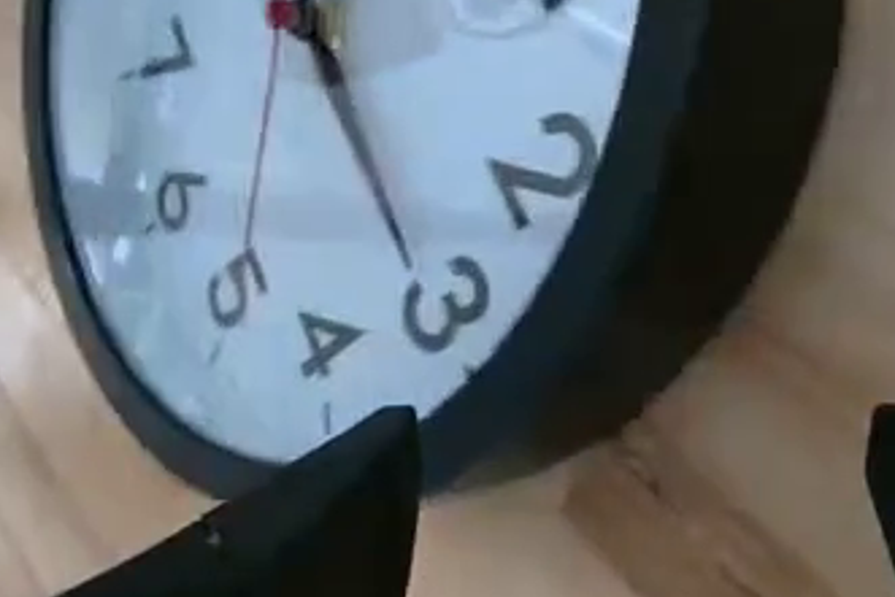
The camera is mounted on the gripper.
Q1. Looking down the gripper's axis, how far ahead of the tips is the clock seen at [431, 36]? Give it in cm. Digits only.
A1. 7.5

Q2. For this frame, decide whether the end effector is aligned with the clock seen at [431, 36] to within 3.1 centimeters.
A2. No

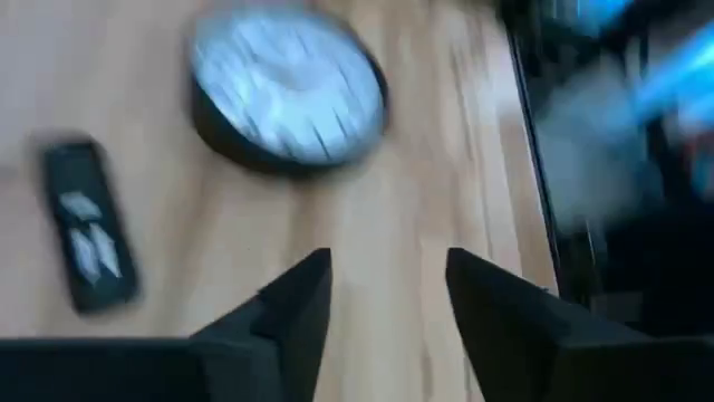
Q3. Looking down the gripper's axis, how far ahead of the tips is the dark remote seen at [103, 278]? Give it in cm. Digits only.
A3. 14.1

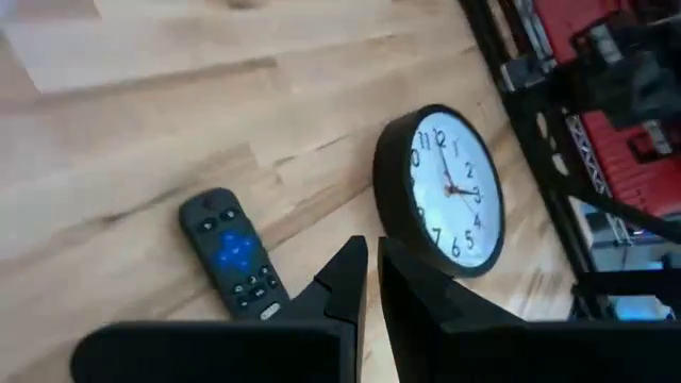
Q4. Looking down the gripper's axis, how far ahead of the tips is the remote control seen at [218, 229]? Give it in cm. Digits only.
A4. 13.3

